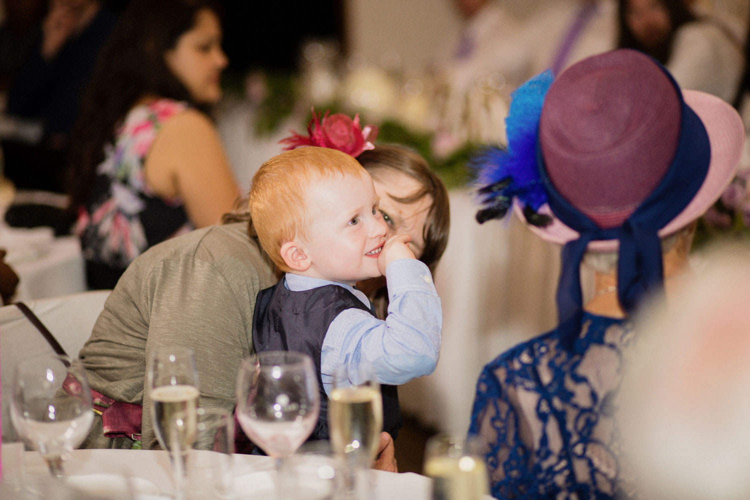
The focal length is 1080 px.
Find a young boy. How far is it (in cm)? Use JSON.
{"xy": [328, 270], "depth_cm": 130.0}
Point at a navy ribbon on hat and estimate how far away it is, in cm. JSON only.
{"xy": [634, 227], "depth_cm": 132.6}
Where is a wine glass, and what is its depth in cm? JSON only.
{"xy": [51, 407], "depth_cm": 107.3}
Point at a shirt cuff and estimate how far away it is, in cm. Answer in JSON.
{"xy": [409, 276], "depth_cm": 124.4}
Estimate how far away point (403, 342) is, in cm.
120.0
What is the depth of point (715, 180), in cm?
136.8
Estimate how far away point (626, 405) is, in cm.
131.2
